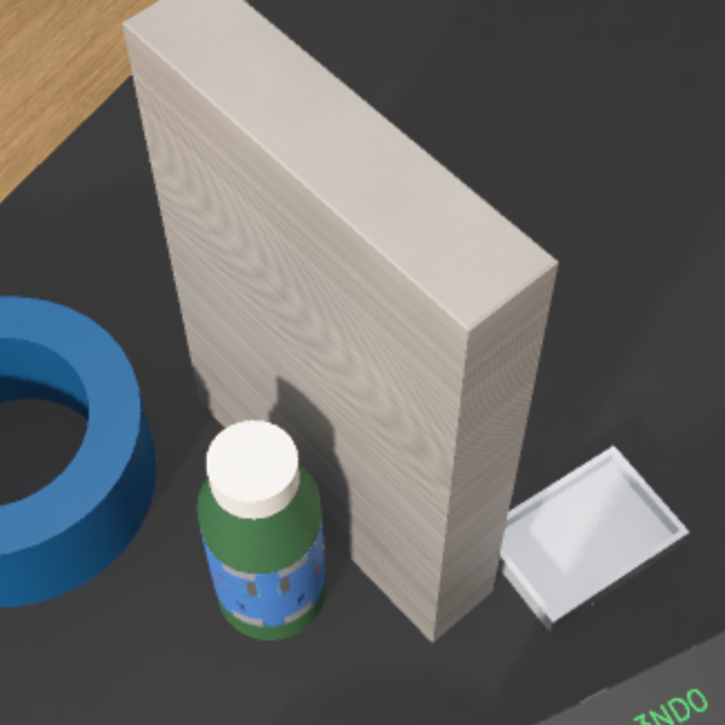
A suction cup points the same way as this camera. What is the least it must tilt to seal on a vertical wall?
58°

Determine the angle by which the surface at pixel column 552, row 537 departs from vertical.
90°

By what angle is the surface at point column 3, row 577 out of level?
90°

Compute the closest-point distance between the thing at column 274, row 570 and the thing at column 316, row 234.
1 cm

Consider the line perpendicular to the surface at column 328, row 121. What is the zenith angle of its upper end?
0°

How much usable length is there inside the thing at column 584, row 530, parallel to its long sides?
6 cm

